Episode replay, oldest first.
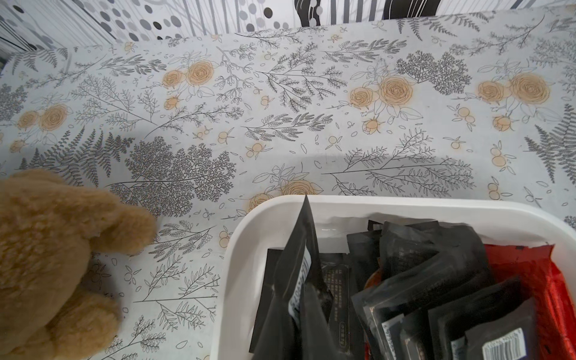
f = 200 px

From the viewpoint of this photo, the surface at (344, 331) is 147 millimetres away.
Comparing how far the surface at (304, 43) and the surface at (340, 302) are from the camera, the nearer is the surface at (340, 302).
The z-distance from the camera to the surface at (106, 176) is 251 millimetres.
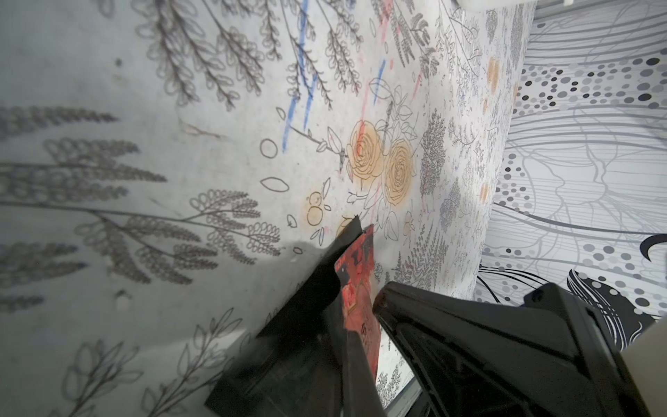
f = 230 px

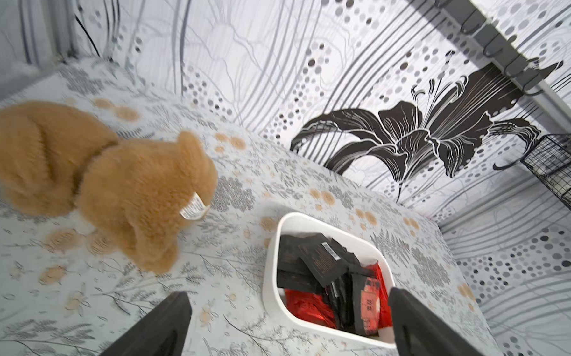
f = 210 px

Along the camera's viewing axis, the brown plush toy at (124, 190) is 222 millimetres out.
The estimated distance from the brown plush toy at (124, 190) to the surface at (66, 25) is 451 millimetres.
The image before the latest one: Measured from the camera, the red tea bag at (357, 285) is 121 millimetres away.
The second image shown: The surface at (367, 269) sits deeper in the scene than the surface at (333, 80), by 41 millimetres.
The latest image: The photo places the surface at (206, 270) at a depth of 320 millimetres.
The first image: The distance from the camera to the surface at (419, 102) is 240 millimetres.
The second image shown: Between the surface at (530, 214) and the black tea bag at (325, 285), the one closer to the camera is the black tea bag at (325, 285).
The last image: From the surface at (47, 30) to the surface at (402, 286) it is 900 millimetres.
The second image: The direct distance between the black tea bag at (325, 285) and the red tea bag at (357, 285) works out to 20 millimetres.
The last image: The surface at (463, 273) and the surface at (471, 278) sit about 24 millimetres from each other.
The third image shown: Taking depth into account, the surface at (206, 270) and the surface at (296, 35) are 450 millimetres apart.
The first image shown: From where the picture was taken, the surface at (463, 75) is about 245 millimetres away.
